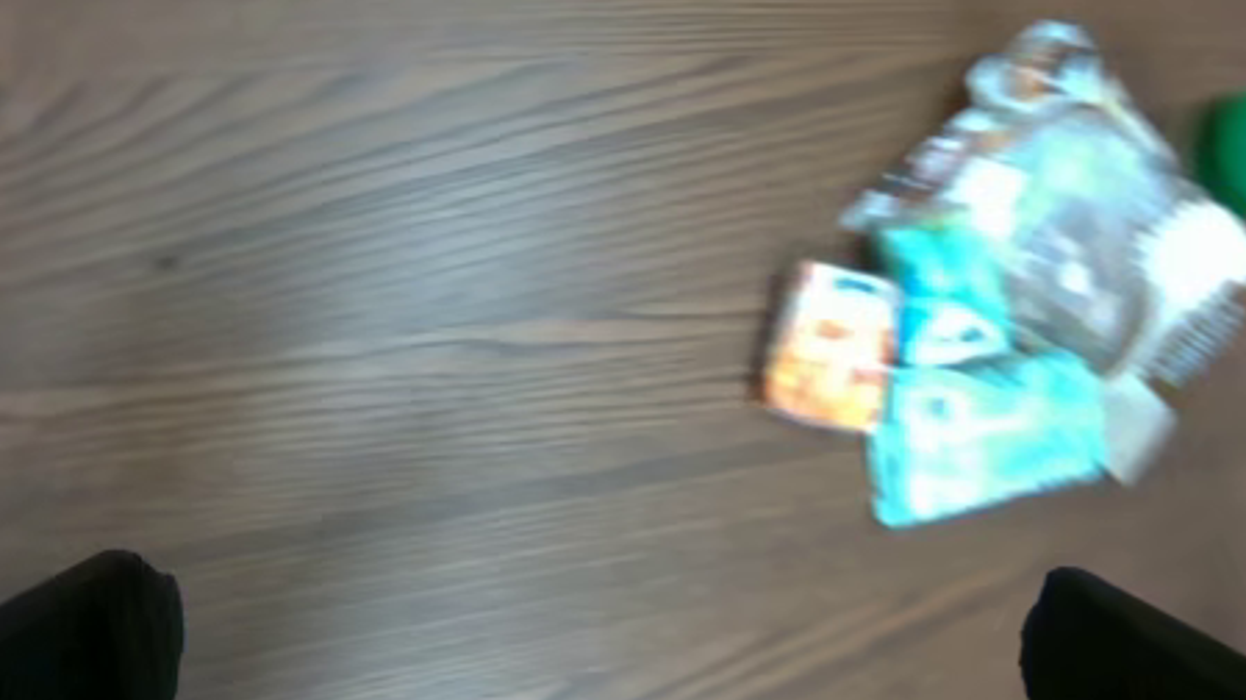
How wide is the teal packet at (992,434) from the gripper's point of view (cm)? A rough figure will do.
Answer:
7 cm
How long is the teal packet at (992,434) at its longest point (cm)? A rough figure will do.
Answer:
12 cm
